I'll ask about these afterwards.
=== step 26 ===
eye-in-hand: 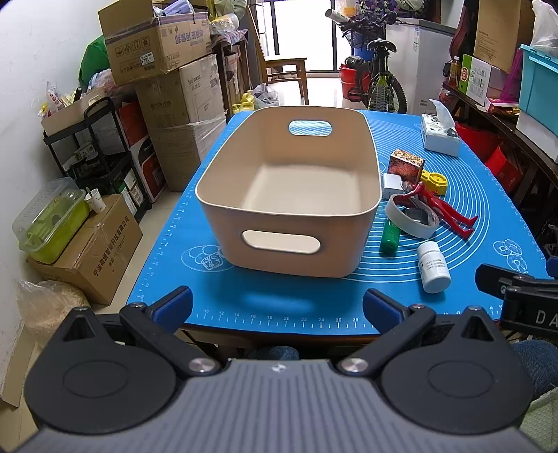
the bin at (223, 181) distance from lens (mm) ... 341
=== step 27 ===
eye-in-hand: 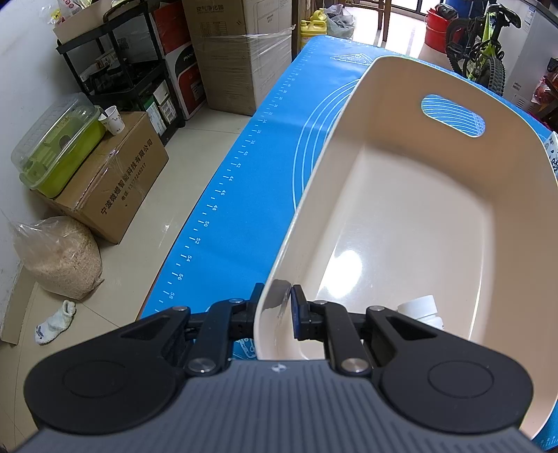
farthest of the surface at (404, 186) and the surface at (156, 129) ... surface at (156, 129)
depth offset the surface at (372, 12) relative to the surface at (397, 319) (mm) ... 1532
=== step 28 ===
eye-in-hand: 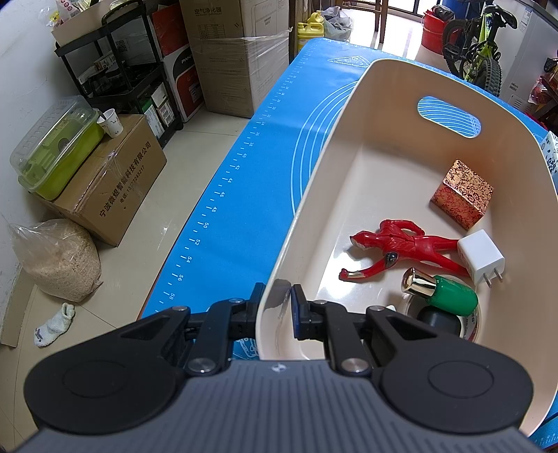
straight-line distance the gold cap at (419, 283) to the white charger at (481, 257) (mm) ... 72
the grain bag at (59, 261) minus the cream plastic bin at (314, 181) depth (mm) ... 422
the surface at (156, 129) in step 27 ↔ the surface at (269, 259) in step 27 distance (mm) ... 871
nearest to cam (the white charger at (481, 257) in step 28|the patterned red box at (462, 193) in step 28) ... white charger
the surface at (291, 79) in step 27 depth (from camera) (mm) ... 366
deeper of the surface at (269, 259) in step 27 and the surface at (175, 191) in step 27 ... surface at (175, 191) in step 27
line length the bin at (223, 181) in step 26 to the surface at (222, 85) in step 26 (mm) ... 1173
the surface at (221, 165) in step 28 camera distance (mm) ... 288
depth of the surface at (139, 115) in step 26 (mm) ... 971
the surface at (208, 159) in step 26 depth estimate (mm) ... 556
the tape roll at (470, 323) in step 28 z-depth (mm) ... 173
